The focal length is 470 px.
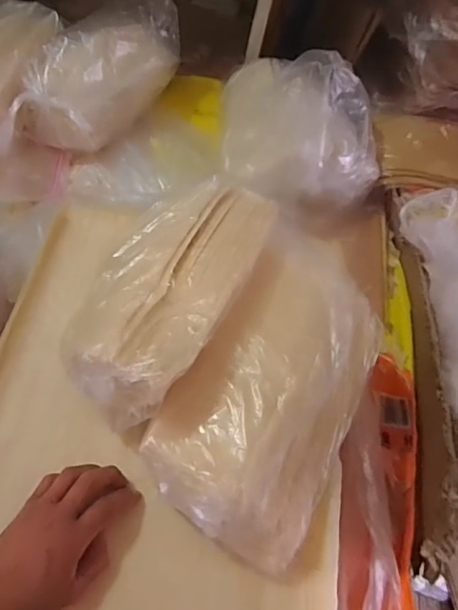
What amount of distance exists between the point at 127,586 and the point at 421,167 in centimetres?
70.9

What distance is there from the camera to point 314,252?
509 millimetres

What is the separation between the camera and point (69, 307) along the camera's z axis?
52.3 cm

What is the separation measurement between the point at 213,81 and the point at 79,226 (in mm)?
483

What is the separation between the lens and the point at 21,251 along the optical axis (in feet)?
1.789

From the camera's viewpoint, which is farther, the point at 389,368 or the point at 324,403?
the point at 389,368

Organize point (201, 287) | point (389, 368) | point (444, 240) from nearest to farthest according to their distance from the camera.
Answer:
1. point (201, 287)
2. point (444, 240)
3. point (389, 368)

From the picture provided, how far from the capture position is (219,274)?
17.72 inches

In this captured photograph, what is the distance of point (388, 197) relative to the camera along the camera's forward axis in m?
0.787

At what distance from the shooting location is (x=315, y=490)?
43.7cm

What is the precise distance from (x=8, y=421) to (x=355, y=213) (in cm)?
56.7

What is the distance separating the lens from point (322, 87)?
0.666 m

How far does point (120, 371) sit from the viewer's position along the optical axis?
39.0cm

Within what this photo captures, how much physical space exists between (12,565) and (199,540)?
15.8 cm

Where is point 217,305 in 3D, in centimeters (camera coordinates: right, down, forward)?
(-1.2, -0.1, 43.2)

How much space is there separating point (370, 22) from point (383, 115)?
6.12 inches

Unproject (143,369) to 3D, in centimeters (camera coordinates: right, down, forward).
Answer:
(-7.3, 5.4, 38.9)

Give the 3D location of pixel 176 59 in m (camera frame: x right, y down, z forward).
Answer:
(-0.092, -0.428, 0.778)

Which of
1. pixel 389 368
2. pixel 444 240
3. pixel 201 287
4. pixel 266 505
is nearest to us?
pixel 266 505

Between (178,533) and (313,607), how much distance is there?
12.5 cm

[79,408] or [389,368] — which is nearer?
[79,408]

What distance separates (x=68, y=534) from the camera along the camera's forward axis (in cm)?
37.8
